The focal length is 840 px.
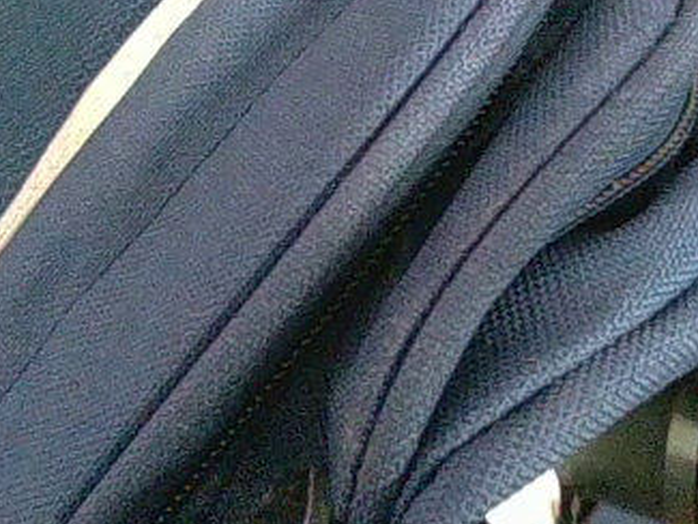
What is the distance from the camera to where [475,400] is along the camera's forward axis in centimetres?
8.0

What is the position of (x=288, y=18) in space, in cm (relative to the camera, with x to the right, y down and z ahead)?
(-0.7, -3.0, 10.4)

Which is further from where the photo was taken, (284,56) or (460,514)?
(284,56)

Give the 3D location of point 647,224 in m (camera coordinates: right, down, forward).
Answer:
(0.031, -0.004, 0.087)

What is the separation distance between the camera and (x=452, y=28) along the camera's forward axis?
0.090 meters

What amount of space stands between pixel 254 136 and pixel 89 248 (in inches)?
1.16

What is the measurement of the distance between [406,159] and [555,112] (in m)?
0.016

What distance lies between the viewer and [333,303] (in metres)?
0.096

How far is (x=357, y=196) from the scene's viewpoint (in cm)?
9.0

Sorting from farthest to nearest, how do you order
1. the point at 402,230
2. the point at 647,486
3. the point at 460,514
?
the point at 647,486 > the point at 402,230 > the point at 460,514

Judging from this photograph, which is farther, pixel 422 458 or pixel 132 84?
pixel 132 84

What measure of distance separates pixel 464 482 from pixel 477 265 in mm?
21

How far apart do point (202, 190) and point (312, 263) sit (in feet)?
0.065

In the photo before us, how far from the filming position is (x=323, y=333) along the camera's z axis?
0.097 meters

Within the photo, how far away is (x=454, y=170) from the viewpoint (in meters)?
0.095

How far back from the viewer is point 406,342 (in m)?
0.083

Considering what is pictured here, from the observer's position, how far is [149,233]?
0.105 m

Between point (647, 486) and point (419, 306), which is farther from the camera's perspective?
point (647, 486)

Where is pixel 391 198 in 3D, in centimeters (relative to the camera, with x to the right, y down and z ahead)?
(0.5, -0.7, 9.1)

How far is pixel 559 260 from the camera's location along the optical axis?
8.7 centimetres

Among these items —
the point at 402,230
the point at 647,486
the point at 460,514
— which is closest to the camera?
the point at 460,514

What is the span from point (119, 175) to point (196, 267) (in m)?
0.022
